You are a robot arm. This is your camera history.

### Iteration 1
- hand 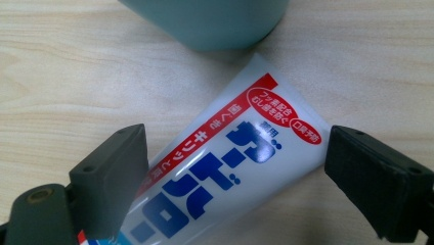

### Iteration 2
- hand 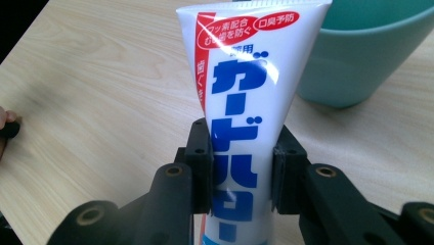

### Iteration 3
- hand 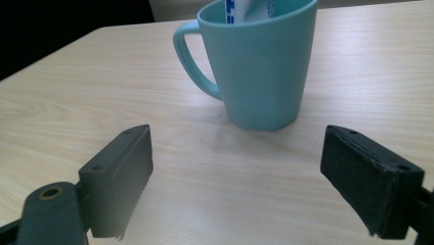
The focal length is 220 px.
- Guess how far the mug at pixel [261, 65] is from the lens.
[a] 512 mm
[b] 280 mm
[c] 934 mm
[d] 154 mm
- d
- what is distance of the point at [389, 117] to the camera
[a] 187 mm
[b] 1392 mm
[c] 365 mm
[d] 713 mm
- a
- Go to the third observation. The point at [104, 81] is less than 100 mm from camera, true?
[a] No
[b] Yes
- a
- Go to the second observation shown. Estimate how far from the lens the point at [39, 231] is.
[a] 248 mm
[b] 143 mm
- a
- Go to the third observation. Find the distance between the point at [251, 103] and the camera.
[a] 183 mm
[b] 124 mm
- a
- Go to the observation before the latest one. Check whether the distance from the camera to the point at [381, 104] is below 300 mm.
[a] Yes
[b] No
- a
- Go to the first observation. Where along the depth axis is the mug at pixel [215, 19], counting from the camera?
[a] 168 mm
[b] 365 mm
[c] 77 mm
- c
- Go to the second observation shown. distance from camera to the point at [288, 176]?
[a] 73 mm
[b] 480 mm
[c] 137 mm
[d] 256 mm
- a
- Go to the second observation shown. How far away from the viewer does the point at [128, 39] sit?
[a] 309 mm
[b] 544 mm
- a
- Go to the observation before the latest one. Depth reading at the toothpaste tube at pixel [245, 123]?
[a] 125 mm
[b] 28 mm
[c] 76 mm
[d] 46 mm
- c
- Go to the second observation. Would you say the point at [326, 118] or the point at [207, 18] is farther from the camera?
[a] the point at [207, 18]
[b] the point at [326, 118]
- b
